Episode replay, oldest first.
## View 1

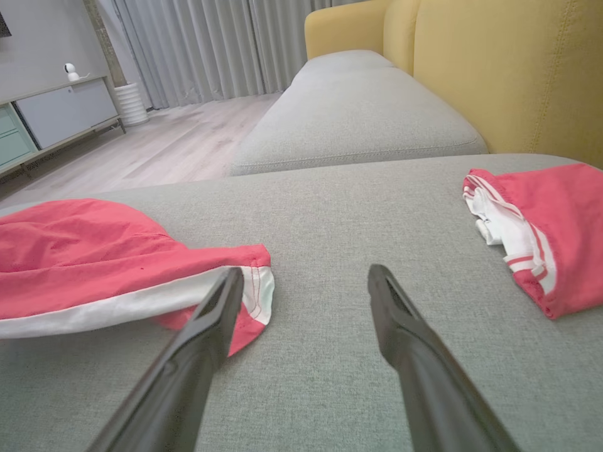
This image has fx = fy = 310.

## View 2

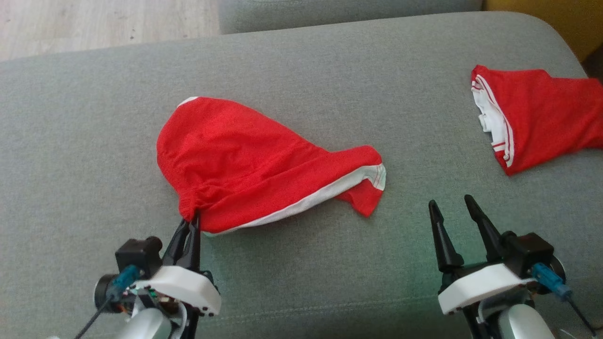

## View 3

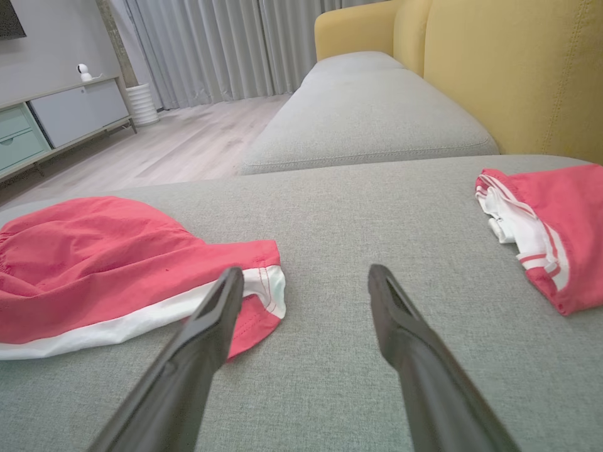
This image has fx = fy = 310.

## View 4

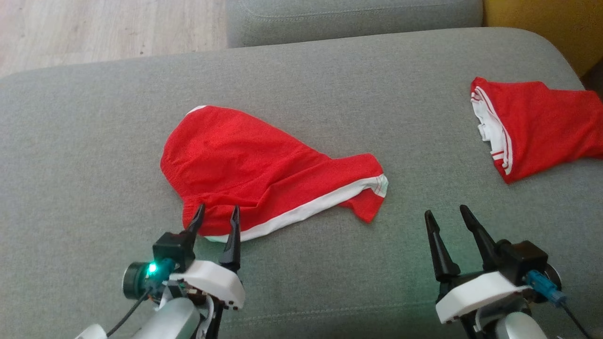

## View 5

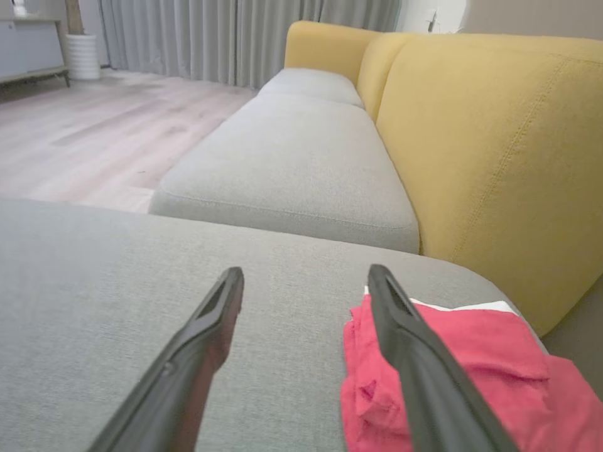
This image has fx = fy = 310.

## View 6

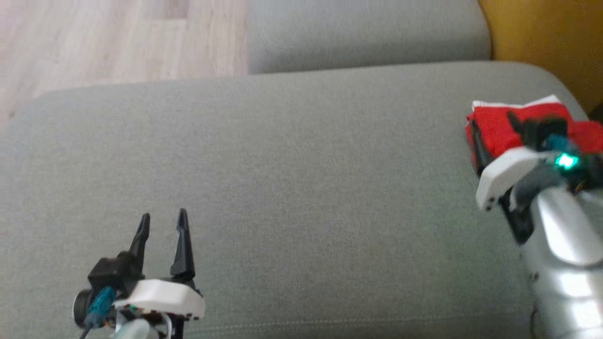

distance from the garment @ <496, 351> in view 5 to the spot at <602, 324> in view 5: 52 cm
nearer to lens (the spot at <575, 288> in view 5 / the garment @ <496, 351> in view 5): the garment @ <496, 351> in view 5
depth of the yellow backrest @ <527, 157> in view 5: 45 cm
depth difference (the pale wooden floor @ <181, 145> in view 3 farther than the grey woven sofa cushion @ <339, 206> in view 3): 194 cm
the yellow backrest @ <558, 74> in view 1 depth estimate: 48 cm
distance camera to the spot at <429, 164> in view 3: 44 cm
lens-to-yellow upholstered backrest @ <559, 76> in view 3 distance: 49 cm
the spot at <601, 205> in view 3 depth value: 25 cm
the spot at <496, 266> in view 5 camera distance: 54 cm
